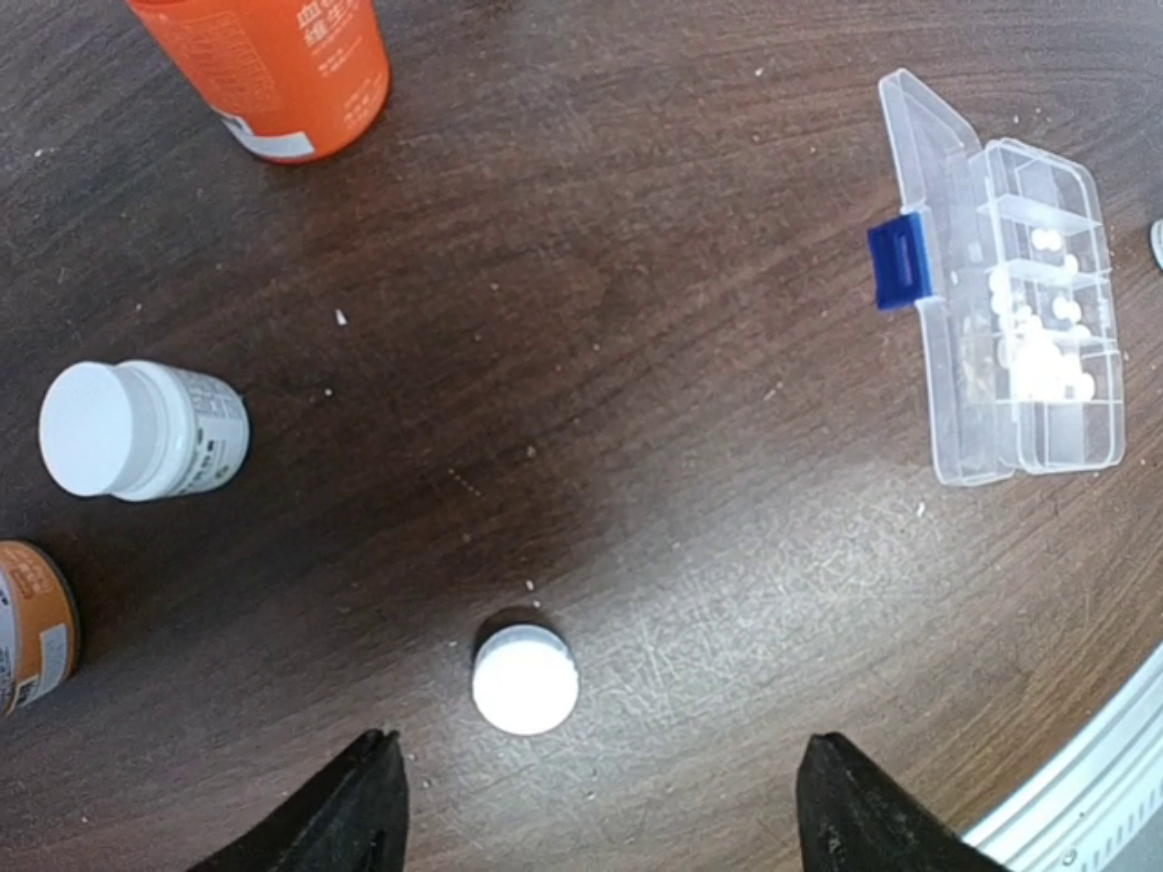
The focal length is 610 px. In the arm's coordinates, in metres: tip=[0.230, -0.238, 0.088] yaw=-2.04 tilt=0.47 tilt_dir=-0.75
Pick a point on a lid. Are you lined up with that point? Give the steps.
Lid: at (527, 673)
Going straight down, the gripper lands at: (567, 655)
Gap right in the image ≈ -0.011 m
Gap up in the image ≈ -0.005 m
Image right, in the arm's axes = (cos(yaw), sin(yaw)) = (cos(-2.04), sin(-2.04)) = (-0.452, -0.892)
Image up, in the arm's axes = (-sin(yaw), cos(yaw)) = (0.892, -0.452)
Move = gap right × image right + gap up × image up = -0.011 × (-0.452, -0.892) + (-0.005) × (0.892, -0.452) = (0.001, 0.012) m
Goal = tip + move = (0.230, -0.238) + (0.001, 0.012) = (0.231, -0.226) m
Distance to move = √(0.001² + 0.012²) = 0.012 m
Lined up (within 0.02 m)? 0.012 < 0.02, so yes
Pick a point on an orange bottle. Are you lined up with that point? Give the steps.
Orange bottle: at (293, 71)
Going straight down, the gripper lands at: (567, 655)
Gap right in the image ≈ -0.071 m
Gap up in the image ≈ 0.142 m
Image right, in the arm's axes = (cos(yaw), sin(yaw)) = (cos(-2.04), sin(-2.04)) = (-0.452, -0.892)
Image up, in the arm's axes = (-sin(yaw), cos(yaw)) = (0.892, -0.452)
Move = gap right × image right + gap up × image up = -0.071 × (-0.452, -0.892) + 0.142 × (0.892, -0.452) = (0.159, -0.001) m
Goal = tip + move = (0.230, -0.238) + (0.159, -0.001) = (0.389, -0.239) m
Distance to move = √(0.159² + (-0.001)²) = 0.159 m
Lined up (within 0.02 m)? 0.159 ≥ 0.02, so no
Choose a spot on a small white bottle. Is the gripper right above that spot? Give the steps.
Small white bottle: at (139, 431)
Going straight down, the gripper lands at: (567, 655)
Gap right in the image ≈ -0.095 m
Gap up in the image ≈ 0.057 m
Image right, in the arm's axes = (cos(yaw), sin(yaw)) = (cos(-2.04), sin(-2.04)) = (-0.452, -0.892)
Image up, in the arm's axes = (-sin(yaw), cos(yaw)) = (0.892, -0.452)
Move = gap right × image right + gap up × image up = -0.095 × (-0.452, -0.892) + 0.057 × (0.892, -0.452) = (0.094, 0.059) m
Goal = tip + move = (0.230, -0.238) + (0.094, 0.059) = (0.324, -0.179) m
Distance to move = √(0.094² + 0.059²) = 0.111 m
Lined up (within 0.02 m)? 0.111 ≥ 0.02, so no
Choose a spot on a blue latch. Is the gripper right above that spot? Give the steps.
Blue latch: at (898, 240)
Going straight down, the gripper lands at: (567, 655)
Gap right in the image ≈ 0.090 m
Gap up in the image ≈ 0.115 m
Image right, in the arm's axes = (cos(yaw), sin(yaw)) = (cos(-2.04), sin(-2.04)) = (-0.452, -0.892)
Image up, in the arm's axes = (-sin(yaw), cos(yaw)) = (0.892, -0.452)
Move = gap right × image right + gap up × image up = 0.090 × (-0.452, -0.892) + 0.115 × (0.892, -0.452) = (0.062, -0.132) m
Goal = tip + move = (0.230, -0.238) + (0.062, -0.132) = (0.292, -0.370) m
Distance to move = √(0.062² + (-0.132)²) = 0.146 m
Lined up (within 0.02 m)? 0.146 ≥ 0.02, so no
